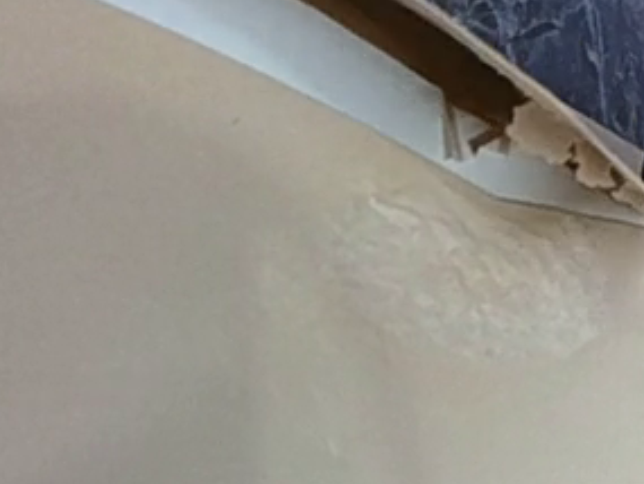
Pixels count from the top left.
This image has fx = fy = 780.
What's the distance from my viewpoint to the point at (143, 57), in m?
That's 0.086 m.
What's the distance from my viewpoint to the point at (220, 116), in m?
That's 0.093 m.
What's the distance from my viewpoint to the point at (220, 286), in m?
That's 0.088 m.
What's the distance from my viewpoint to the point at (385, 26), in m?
That's 0.116 m.
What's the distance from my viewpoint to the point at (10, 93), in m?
That's 0.074 m.
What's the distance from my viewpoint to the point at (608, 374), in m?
That's 0.151 m.
